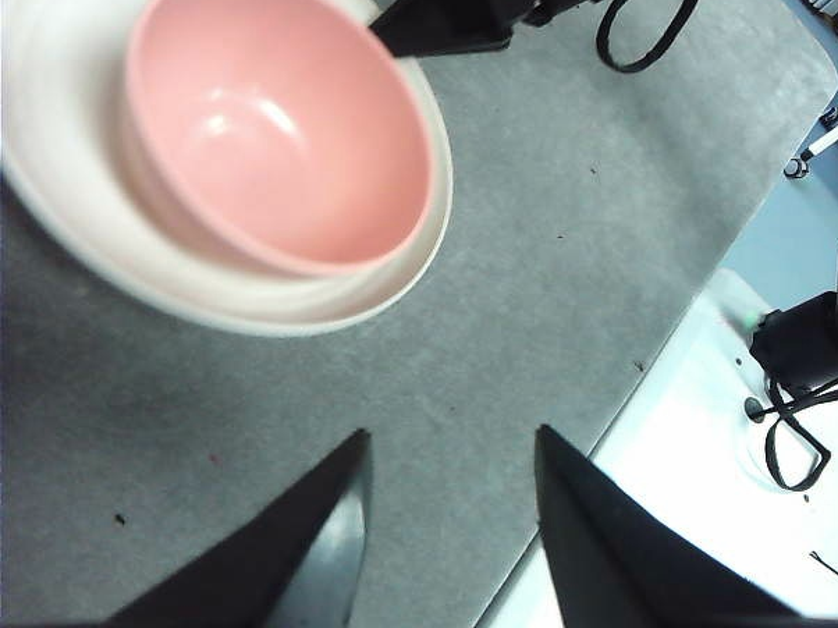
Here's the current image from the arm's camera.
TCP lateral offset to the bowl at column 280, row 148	Left by 3.4 inches.
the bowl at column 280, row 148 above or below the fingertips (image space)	Above.
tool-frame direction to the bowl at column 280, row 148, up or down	Up.
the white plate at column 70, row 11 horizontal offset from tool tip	Left by 6.2 inches.
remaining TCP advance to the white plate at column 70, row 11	7.0 inches.
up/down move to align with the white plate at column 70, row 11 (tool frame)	Up by 3.5 inches.
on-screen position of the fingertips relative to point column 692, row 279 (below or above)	Below.
